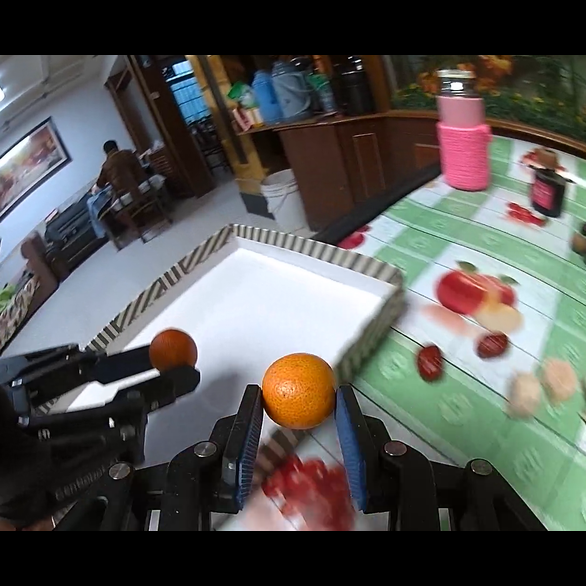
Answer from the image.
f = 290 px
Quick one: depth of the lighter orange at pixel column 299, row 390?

approx. 0.4 ft

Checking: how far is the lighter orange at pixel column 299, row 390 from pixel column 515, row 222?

approx. 1.2 ft

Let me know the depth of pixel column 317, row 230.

approx. 6.1 ft

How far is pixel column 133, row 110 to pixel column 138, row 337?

approx. 16.0 ft

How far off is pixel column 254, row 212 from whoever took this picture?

approx. 7.9 ft

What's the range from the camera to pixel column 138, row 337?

approx. 0.9 ft

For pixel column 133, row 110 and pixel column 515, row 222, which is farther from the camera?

pixel column 133, row 110

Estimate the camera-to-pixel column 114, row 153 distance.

approx. 7.8 ft

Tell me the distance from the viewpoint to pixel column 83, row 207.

approx. 11.3 ft

